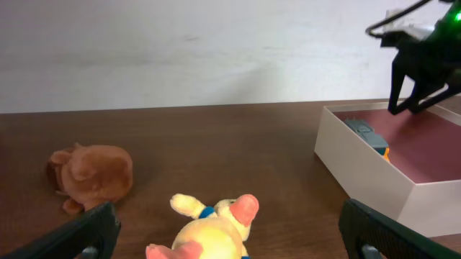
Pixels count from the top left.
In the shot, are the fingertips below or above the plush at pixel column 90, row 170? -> Below
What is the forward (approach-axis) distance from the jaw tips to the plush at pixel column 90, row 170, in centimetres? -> 16.4 cm
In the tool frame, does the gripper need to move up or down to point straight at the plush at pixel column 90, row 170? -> Down
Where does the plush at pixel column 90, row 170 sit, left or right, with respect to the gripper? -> Left
